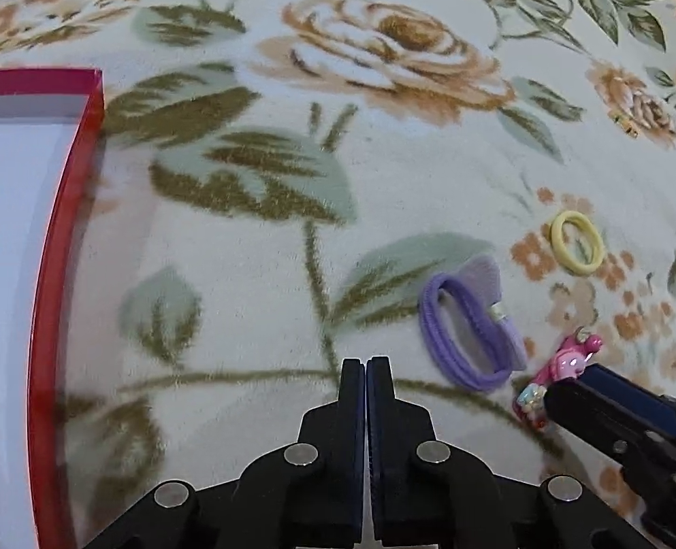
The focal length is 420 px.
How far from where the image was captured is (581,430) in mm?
142

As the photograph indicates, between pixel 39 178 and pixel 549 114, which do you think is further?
pixel 549 114

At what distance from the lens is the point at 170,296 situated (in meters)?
0.153

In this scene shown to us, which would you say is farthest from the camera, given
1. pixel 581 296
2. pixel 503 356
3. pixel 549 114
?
pixel 549 114

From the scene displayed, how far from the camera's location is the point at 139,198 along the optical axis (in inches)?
6.54

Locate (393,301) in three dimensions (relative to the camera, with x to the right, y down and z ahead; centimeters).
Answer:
(2.3, 1.1, 17.6)

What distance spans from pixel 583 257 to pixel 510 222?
0.179 feet

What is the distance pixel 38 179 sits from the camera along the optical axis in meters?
0.147

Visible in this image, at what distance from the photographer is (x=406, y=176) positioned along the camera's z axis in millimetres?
204

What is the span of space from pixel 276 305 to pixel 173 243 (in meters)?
0.049

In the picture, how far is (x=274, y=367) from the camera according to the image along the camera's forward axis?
153 mm

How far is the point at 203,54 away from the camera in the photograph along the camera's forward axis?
201 mm

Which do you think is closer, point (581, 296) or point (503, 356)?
point (503, 356)

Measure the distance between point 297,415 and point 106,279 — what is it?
0.294 ft

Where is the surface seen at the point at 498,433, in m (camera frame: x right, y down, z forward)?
(0.067, 0.068, 0.161)

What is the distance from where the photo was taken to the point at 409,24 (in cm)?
25.9

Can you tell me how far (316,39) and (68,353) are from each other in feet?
0.697

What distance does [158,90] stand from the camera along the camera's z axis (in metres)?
0.189

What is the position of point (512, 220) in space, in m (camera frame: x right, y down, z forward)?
(0.093, -0.029, 0.212)

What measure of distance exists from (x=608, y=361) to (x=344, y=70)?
0.220m

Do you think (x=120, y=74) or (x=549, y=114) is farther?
(x=549, y=114)

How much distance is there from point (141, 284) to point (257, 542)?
0.396 ft

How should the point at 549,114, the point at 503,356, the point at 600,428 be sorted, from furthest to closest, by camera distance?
the point at 549,114
the point at 503,356
the point at 600,428
